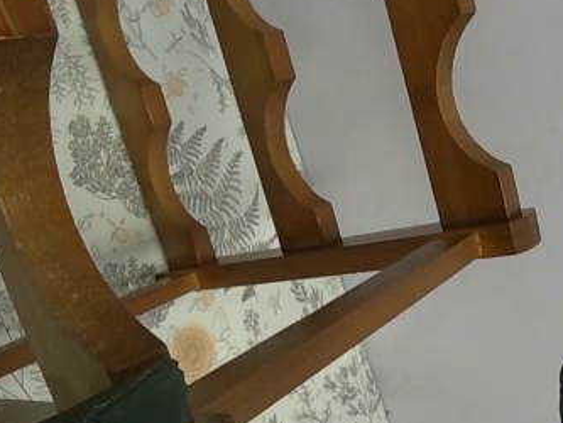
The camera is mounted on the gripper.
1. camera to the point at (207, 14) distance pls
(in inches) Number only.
21.6
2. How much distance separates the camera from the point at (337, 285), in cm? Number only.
61.2
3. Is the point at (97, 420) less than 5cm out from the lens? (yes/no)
no
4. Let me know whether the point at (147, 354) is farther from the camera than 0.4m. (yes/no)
no
